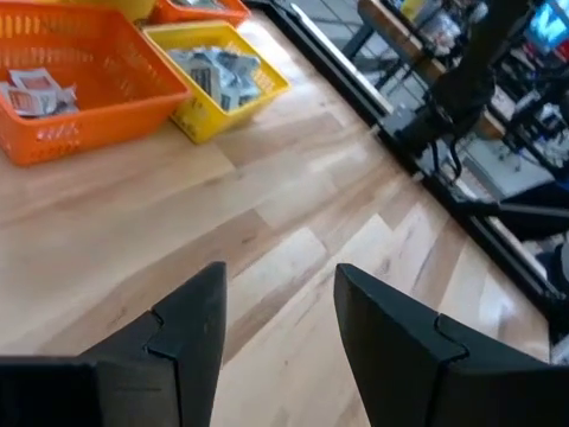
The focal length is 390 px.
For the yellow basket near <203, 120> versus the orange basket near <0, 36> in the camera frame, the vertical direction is down.
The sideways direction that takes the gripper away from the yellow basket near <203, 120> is right.
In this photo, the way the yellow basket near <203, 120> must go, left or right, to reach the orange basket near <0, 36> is left.
